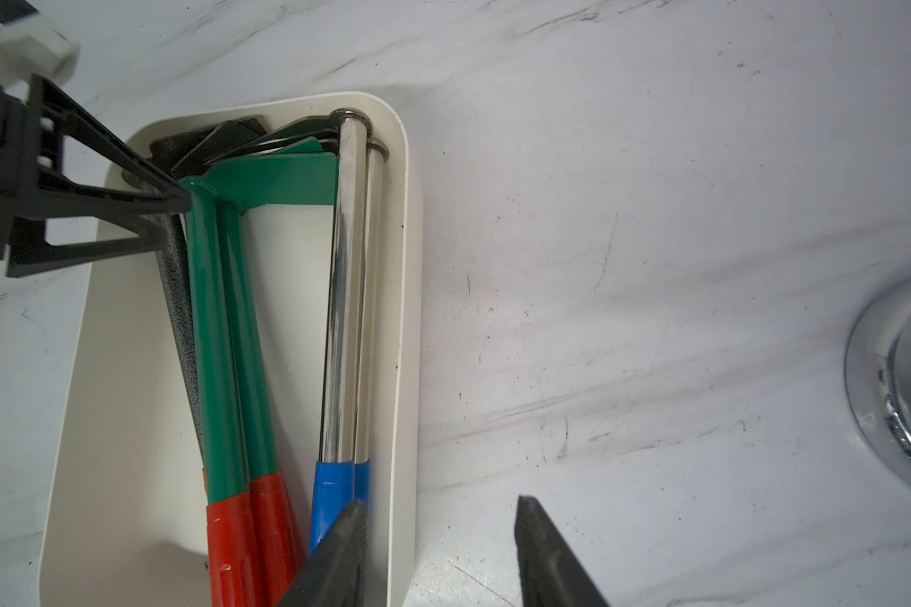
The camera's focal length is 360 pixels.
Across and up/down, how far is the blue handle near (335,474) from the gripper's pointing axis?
left: 7.1 cm; down: 10.4 cm

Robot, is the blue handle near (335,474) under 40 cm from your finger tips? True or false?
true

